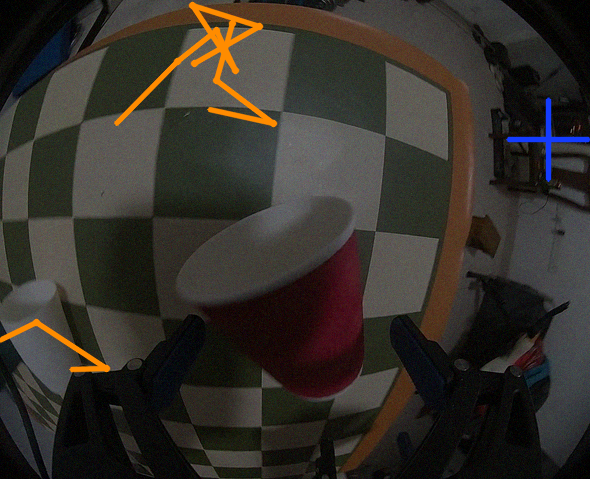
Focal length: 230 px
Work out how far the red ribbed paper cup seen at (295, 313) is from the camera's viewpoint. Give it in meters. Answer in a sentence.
Along the camera's viewing axis, the red ribbed paper cup seen at (295, 313) is 0.076 m out.
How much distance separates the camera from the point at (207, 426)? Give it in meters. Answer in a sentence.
Looking through the camera, the point at (207, 426) is about 0.183 m away.
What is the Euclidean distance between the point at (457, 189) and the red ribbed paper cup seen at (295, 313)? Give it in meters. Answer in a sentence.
The point at (457, 189) and the red ribbed paper cup seen at (295, 313) sit about 0.201 m from each other.
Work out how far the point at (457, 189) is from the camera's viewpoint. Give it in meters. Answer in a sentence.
The point at (457, 189) has a depth from the camera of 0.173 m.
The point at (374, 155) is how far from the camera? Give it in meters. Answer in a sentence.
In this image, the depth of the point at (374, 155) is roughly 0.148 m.
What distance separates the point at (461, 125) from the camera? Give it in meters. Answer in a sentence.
The camera's distance to the point at (461, 125) comes out to 0.158 m.
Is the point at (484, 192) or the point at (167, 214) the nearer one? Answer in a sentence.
Of the two, the point at (484, 192) and the point at (167, 214), the one nearest the camera is the point at (167, 214).
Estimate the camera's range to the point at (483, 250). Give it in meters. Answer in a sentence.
The camera sees the point at (483, 250) at a depth of 1.064 m.
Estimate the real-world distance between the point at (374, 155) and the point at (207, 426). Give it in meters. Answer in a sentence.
The estimated distance from the point at (207, 426) to the point at (374, 155) is 0.314 m.
